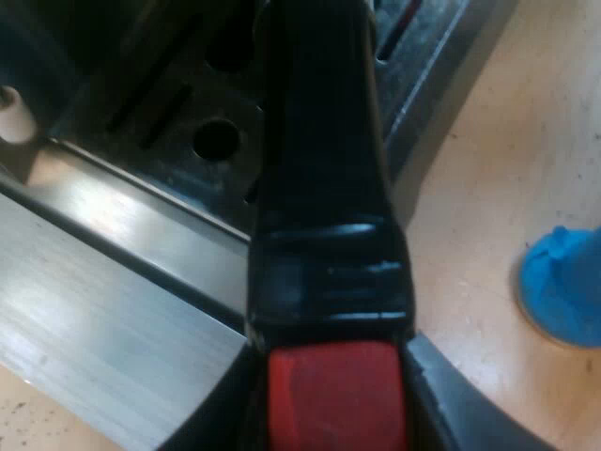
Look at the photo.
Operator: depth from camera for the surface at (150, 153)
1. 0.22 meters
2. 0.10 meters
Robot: 1
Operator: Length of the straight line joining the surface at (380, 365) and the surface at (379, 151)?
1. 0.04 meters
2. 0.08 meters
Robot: 1
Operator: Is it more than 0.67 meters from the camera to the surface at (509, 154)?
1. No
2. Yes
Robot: 1
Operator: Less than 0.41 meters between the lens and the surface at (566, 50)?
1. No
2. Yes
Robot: 2
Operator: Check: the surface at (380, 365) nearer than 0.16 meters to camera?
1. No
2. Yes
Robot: 2
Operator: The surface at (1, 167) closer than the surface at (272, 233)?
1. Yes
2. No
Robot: 2
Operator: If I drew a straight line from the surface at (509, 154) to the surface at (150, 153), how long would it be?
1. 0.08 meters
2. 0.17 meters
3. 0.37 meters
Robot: 2
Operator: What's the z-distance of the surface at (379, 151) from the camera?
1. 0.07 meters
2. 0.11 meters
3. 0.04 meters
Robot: 2
